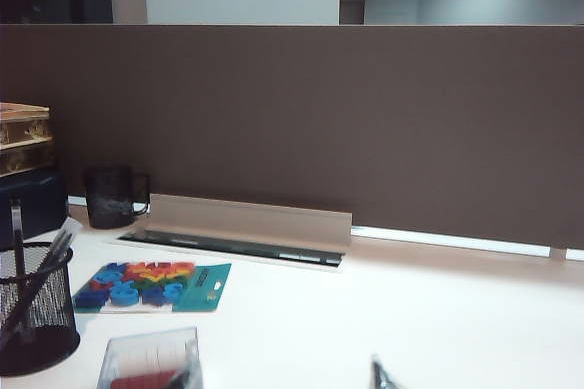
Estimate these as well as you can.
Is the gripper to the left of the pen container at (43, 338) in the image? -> no
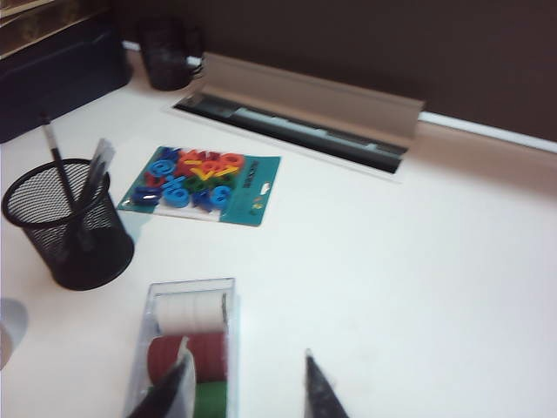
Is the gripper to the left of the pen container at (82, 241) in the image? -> no
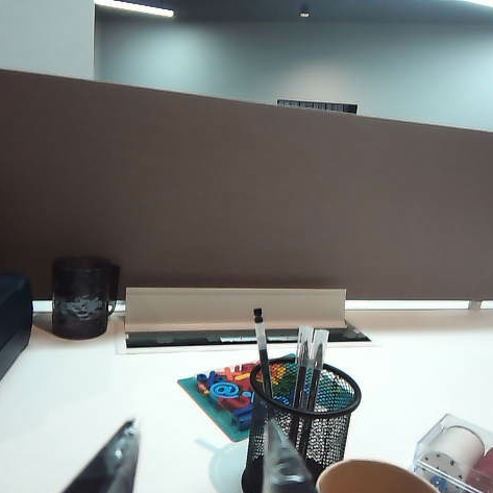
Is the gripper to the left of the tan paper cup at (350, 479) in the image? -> yes
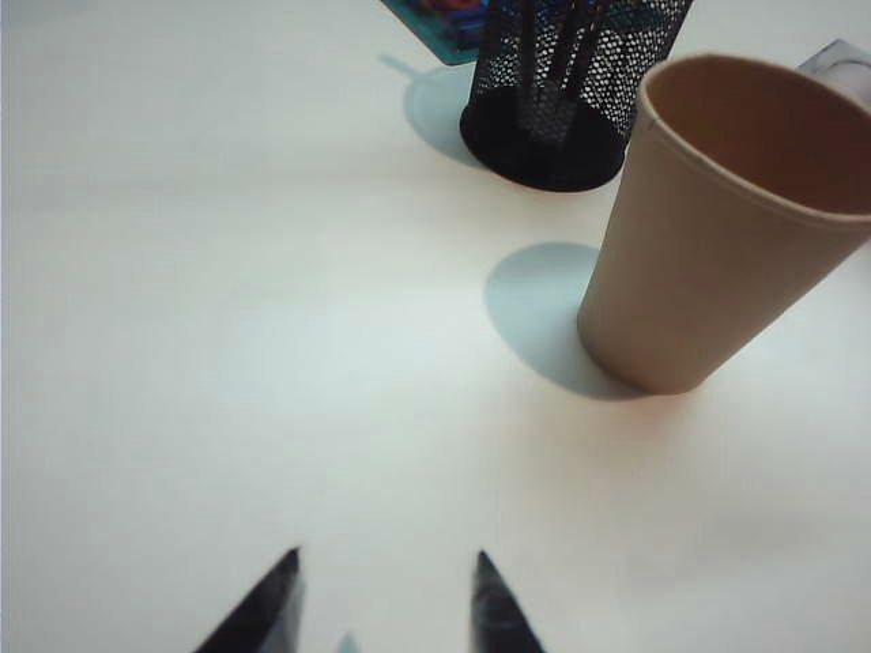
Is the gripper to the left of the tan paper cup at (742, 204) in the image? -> yes
